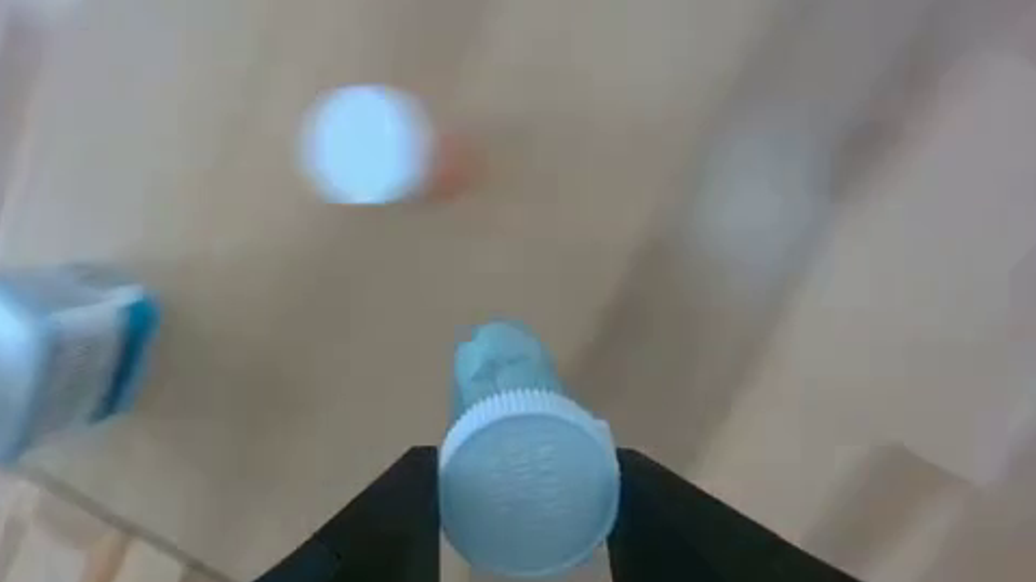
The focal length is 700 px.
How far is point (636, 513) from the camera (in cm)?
8.8
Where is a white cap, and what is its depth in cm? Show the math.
Pixel: (528, 457)
Opposite edges: (529, 390), (529, 576)
Size in the image = 576 - 390 = 186 px
Actual size ≈ 2.8 cm
Distance from the camera = focal length × actual size / size in the image = 700 × 2.8 / 186 = 10.5 cm
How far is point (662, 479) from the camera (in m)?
0.093
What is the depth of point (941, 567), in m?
0.268
